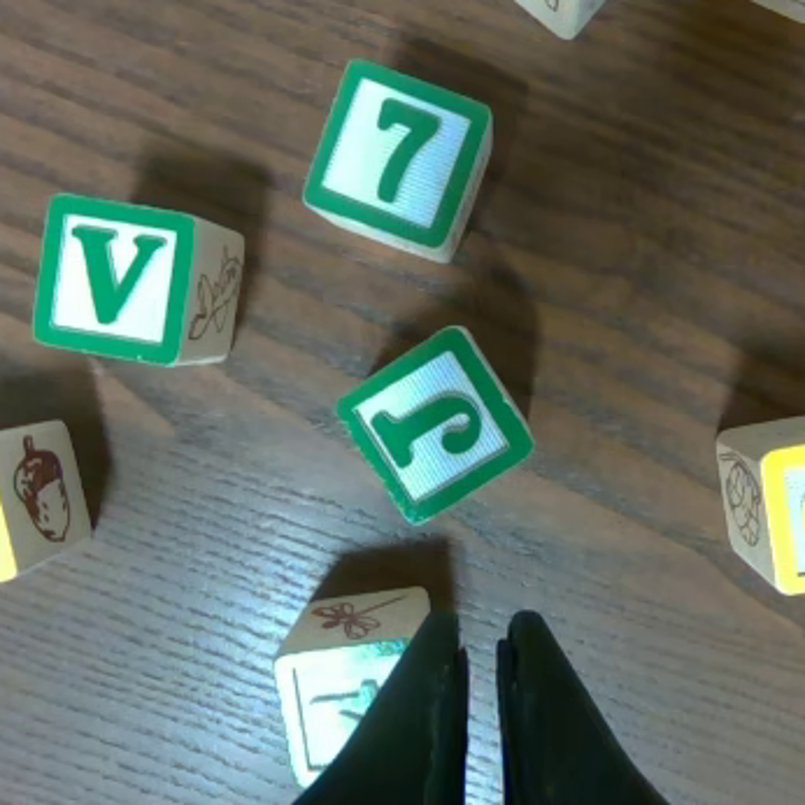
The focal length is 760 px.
Prompt: Reading the picture downward from its upper edge, which comes last, the green-lettered block at pixel <433, 419> or the green-lettered cube at pixel <408, 133>?
Response: the green-lettered block

Prompt: After a quarter turn clockwise of the image, which of the green-lettered cube at pixel <408, 133> or the green-lettered block at pixel <433, 419> lies closer to the right edge?
Response: the green-lettered cube

